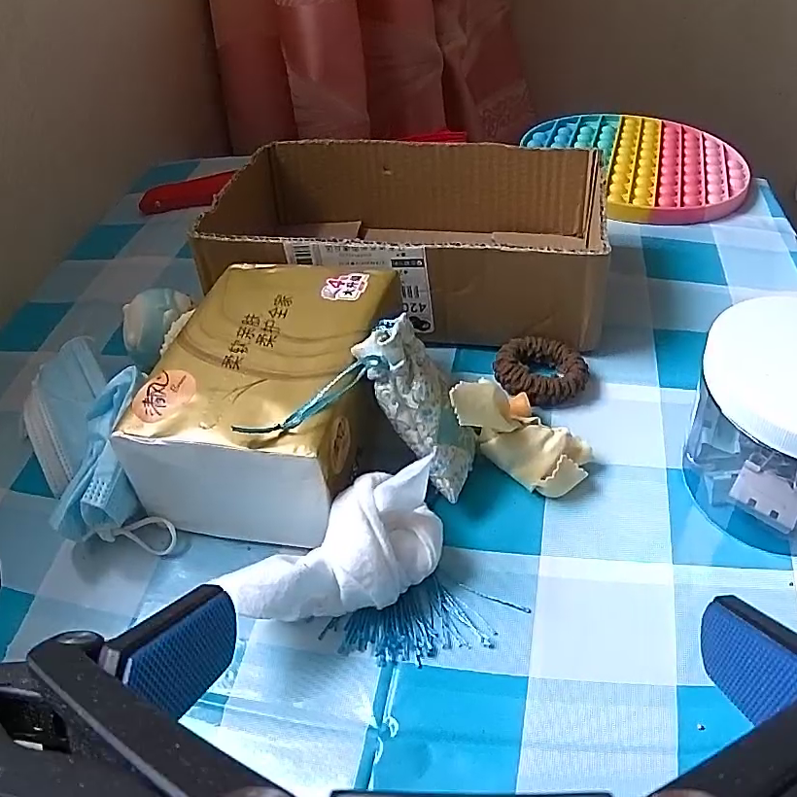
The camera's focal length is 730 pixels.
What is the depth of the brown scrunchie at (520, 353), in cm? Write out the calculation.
Real size ≈ 4.8 cm
Edge pixels: (498, 351), (582, 389)
Size in pixels = √((582 - 498)² + (389 - 351)²) = 92 px
Distance from the camera = focal length · real size / size in pixels = 730 · 4.8 / 92 = 38.1 cm
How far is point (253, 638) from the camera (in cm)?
27.2
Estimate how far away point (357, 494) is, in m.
0.271
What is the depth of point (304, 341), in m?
0.309
